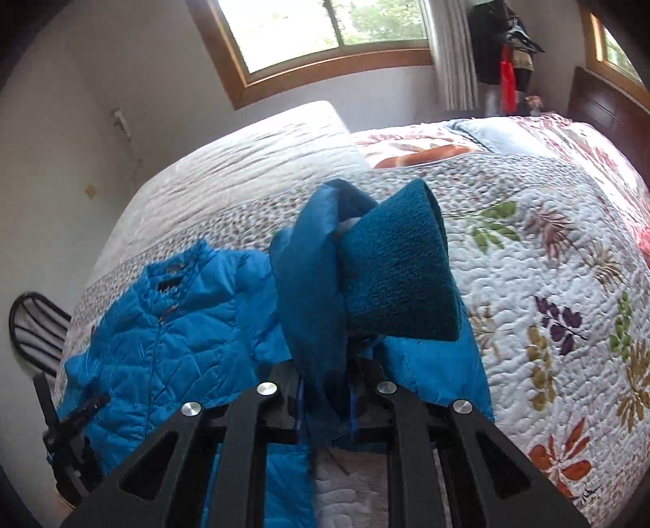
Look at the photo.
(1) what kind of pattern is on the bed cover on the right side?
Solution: colorful leaves on white quilting
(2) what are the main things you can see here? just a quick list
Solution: bed, quilt, blue jacket, windows, curtain, black chair, gripper
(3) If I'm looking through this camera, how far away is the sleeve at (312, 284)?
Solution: 8.0 cm
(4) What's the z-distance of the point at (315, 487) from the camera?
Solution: 16.8 cm
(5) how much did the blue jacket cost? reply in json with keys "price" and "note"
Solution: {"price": null, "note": "can't tell the price from the photo"}
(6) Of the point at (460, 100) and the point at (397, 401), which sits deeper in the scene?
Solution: The point at (460, 100)
